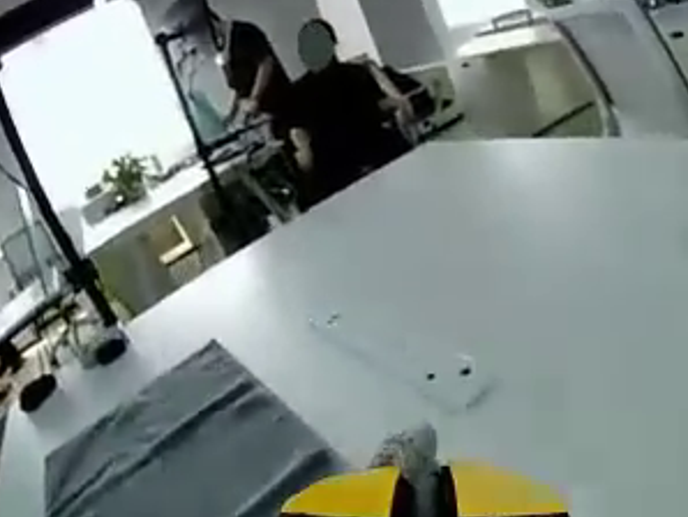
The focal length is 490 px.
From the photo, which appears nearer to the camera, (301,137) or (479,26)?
(301,137)

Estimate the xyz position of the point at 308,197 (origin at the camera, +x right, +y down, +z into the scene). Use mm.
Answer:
(-186, -315, 2508)

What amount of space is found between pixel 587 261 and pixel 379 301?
259mm

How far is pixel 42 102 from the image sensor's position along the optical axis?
12.546 ft

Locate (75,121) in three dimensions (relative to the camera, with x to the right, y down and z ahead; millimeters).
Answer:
(-2593, -1254, 3997)

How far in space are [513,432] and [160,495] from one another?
0.350 meters

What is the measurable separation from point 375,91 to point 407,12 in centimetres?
224.1

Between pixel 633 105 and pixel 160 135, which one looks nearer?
pixel 633 105

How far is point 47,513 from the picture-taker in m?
0.464

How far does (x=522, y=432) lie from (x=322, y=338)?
30.1 cm

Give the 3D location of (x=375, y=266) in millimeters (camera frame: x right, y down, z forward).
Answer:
(45, 12, 711)

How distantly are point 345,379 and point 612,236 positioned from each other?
0.349 m

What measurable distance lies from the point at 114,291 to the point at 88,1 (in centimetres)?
313.0

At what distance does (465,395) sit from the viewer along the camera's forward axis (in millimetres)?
406

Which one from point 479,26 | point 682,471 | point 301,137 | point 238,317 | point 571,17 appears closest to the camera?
point 682,471

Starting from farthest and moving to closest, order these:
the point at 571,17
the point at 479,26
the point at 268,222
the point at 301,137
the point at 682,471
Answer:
the point at 479,26 > the point at 268,222 > the point at 301,137 > the point at 571,17 > the point at 682,471

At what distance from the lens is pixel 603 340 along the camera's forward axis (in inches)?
15.04

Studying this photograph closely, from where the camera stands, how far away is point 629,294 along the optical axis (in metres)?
0.415

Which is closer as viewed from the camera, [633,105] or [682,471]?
[682,471]

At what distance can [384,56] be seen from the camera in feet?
13.413

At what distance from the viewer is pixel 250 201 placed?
8.541 feet

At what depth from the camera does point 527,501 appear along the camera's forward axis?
0.273 ft

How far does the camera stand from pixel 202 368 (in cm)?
64.5
